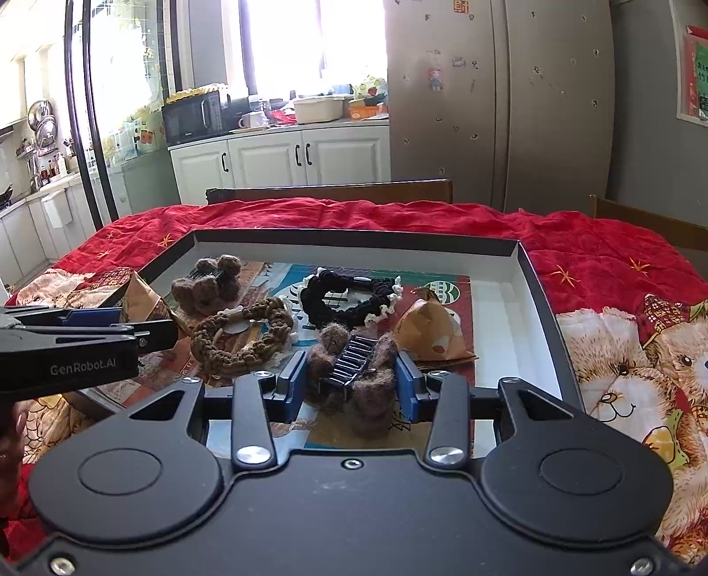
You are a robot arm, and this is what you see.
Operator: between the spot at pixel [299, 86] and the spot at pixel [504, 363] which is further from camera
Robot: spot at pixel [299, 86]
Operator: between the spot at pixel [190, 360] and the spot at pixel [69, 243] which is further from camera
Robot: spot at pixel [69, 243]
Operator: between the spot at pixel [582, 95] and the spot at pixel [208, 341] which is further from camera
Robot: spot at pixel [582, 95]
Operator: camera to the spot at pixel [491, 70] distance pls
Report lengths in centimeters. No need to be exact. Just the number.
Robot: 91
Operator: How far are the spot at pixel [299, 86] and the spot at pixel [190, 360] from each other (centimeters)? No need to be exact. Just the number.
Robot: 206
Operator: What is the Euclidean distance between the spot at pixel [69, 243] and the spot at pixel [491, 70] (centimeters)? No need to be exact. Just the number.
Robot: 322
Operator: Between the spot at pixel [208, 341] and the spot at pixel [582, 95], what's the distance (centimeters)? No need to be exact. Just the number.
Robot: 136
